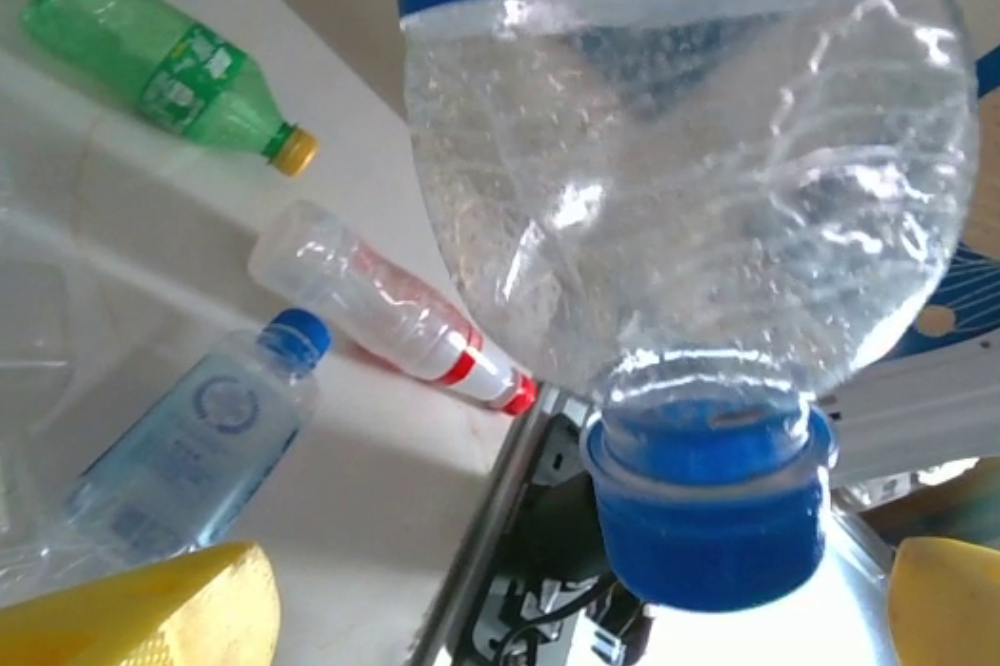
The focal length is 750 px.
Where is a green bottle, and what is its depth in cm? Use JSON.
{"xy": [92, 12], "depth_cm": 39.3}
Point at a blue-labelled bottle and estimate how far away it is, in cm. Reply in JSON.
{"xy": [692, 107], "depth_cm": 5.8}
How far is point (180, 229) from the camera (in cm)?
41.8
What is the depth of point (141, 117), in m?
0.437
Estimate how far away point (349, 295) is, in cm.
41.9
